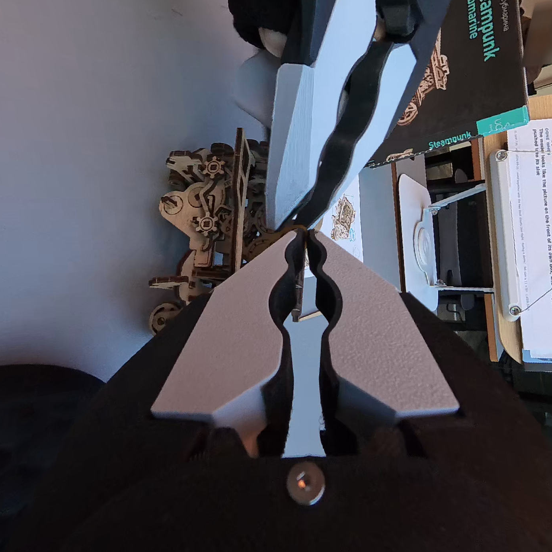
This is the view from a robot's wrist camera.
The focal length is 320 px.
- Please report the distance between the lens and the spot at pixel <343, 44>. Measure in centimeters.
- 11.1 cm.
- Compute the depth of the kit box seen at <466, 43> in camera coordinates. Measure in centimeters.
- 28.3 cm.
- How much depth separates the spot at pixel <90, 414> from the model seen at <205, 209>? Measure in centimeters.
- 9.1 cm.
- Is the spot at pixel <291, 191> nearer to the point the photo was taken from than the spot at pixel <307, 330>? Yes or no?
- Yes.
